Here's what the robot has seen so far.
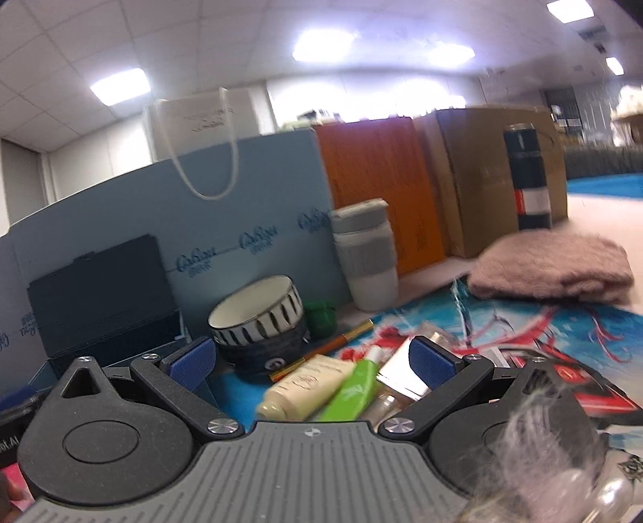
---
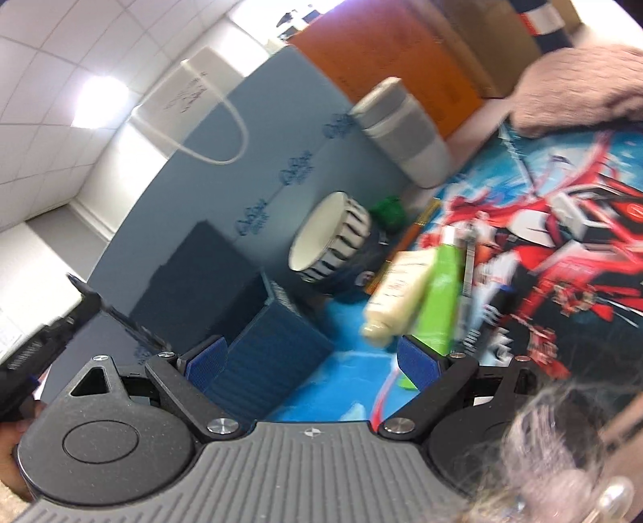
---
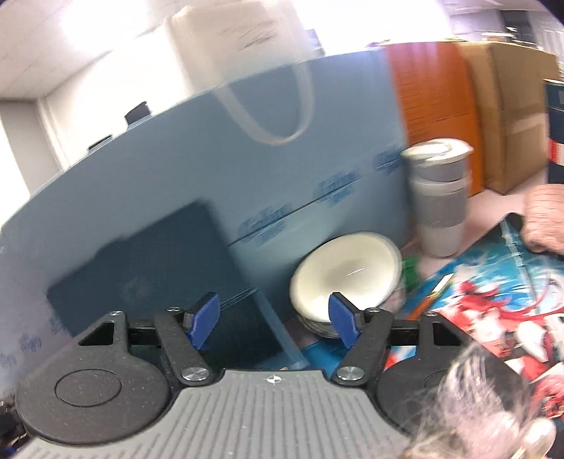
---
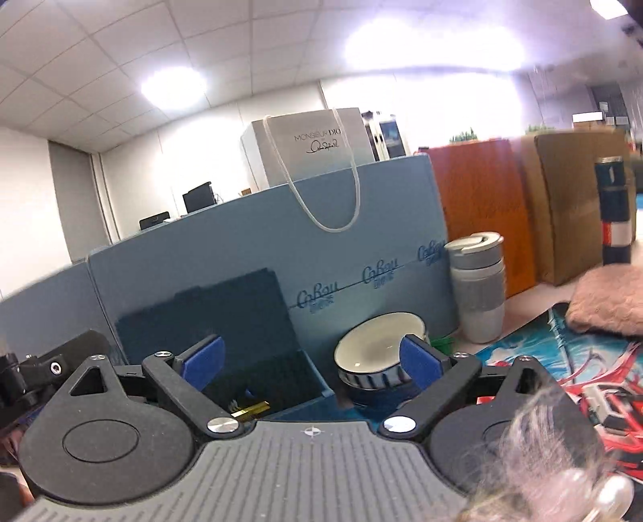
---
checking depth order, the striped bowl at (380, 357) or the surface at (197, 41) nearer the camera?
The striped bowl at (380, 357).

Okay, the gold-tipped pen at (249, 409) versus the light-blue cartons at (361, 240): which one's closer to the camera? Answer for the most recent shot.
The gold-tipped pen.

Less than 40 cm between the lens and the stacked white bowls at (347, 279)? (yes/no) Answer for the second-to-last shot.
Yes.

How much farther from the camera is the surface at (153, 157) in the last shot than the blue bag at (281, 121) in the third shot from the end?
307.6 cm.

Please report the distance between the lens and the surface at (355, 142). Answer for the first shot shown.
46.6 cm.

